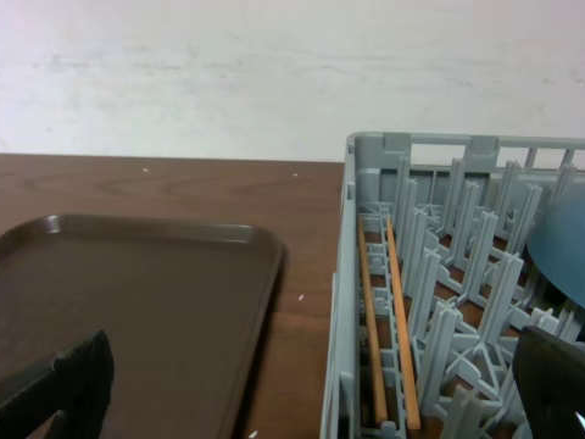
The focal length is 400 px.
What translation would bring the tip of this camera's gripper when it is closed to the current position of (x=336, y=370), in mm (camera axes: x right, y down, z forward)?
(15, 31, 77)

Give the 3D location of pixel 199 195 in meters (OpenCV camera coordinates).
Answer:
(-0.123, -0.032, 0.531)

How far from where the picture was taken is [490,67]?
0.51 metres

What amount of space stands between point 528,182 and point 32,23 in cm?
66.4

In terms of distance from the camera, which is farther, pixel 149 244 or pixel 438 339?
pixel 149 244

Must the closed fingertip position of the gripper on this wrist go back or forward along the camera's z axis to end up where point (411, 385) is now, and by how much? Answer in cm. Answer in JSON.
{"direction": "forward", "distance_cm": 15.7}

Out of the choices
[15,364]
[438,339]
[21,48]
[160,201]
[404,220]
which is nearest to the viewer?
[438,339]

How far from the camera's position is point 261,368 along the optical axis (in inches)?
11.55

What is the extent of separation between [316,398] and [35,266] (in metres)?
0.31

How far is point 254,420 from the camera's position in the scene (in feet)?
0.85

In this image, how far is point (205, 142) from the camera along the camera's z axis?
61.4 cm

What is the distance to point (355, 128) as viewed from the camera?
0.57 m

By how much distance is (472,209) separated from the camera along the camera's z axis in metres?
0.36

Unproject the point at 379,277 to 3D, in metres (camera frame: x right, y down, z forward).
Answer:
(0.081, 0.053, 0.361)

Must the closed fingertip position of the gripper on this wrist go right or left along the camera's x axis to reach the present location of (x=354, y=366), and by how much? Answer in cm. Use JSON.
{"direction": "right", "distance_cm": 2.3}

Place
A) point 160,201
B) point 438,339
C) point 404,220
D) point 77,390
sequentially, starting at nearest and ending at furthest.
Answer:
point 77,390, point 438,339, point 404,220, point 160,201

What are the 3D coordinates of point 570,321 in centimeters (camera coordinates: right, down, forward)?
(19.1, 7.0, 26.0)

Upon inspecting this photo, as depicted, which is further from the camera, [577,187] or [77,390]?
[577,187]

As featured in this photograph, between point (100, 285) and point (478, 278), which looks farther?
point (100, 285)

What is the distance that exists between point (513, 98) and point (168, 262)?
487 mm

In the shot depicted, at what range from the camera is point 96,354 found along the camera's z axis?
0.09 meters

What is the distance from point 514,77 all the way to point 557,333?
374 mm

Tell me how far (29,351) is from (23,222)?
0.753ft

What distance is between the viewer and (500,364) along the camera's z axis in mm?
267

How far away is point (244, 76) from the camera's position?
0.55 m

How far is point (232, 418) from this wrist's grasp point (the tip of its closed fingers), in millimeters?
189

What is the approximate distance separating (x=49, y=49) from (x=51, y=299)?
39.5 cm
